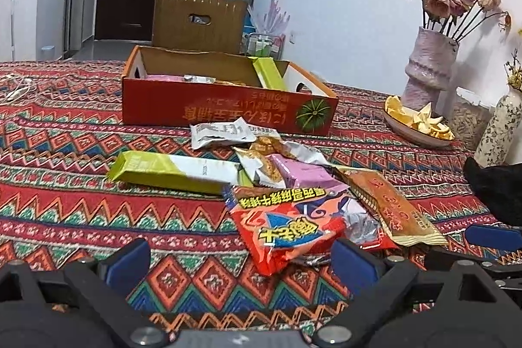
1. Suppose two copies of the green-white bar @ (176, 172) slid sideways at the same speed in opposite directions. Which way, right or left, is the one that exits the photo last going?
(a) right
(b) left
a
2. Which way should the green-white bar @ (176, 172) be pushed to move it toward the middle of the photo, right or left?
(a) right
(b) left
a
